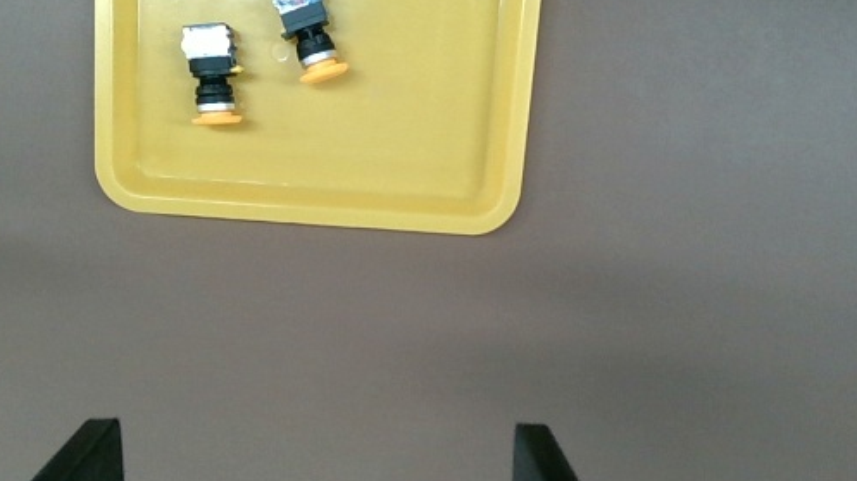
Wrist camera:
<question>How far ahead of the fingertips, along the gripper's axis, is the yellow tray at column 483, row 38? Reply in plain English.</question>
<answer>Around 15.0 inches forward.</answer>
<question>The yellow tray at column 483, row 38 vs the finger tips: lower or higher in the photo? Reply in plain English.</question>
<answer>The yellow tray at column 483, row 38 is higher in the photo.</answer>
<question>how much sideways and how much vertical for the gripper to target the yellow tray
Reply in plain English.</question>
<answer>Shift it 4.2 inches to the right and 5.5 inches up.</answer>
